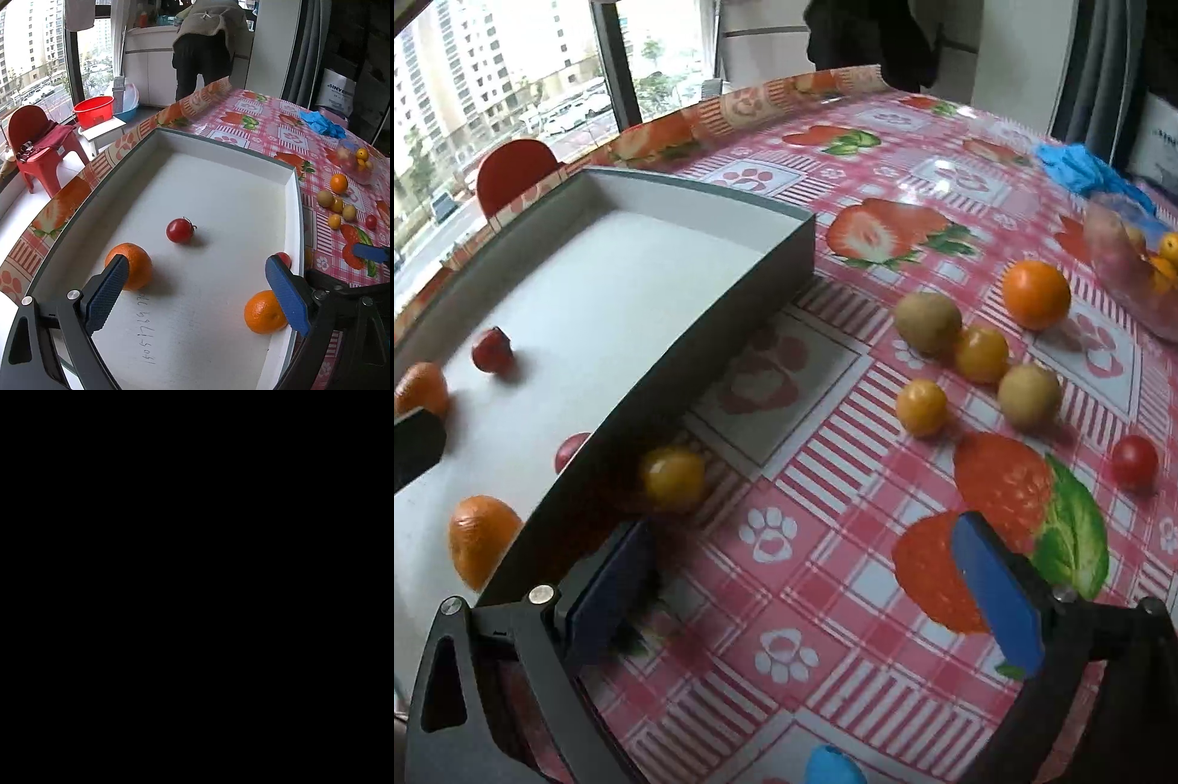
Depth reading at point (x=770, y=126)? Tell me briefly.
Looks like 0.31 m.
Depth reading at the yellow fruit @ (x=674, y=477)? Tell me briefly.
Looks like 0.11 m.
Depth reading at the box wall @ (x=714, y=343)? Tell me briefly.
Looks like 0.14 m.
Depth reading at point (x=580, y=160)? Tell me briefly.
Looks like 0.23 m.
